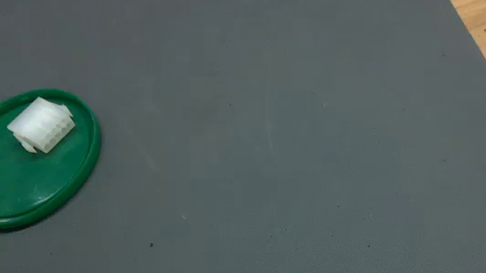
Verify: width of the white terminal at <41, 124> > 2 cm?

Yep

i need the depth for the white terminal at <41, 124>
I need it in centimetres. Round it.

Roughly 30 cm

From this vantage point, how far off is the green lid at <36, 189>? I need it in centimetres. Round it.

Roughly 29 cm

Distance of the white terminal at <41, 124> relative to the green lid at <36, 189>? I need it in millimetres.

Roughly 36 mm

